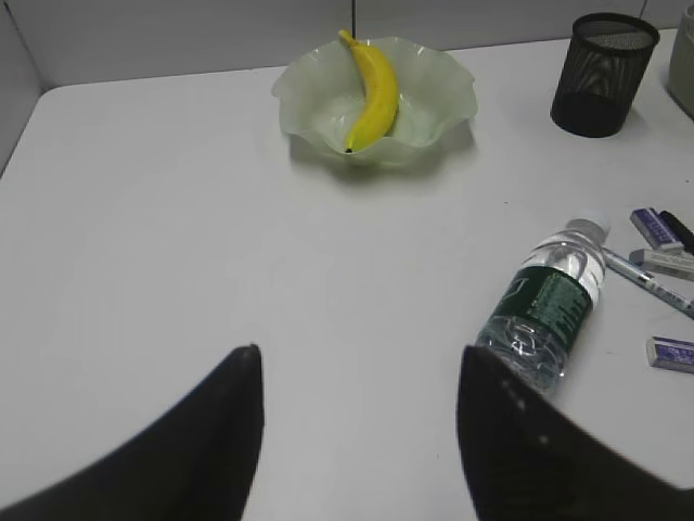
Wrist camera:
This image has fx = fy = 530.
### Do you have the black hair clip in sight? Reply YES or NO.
NO

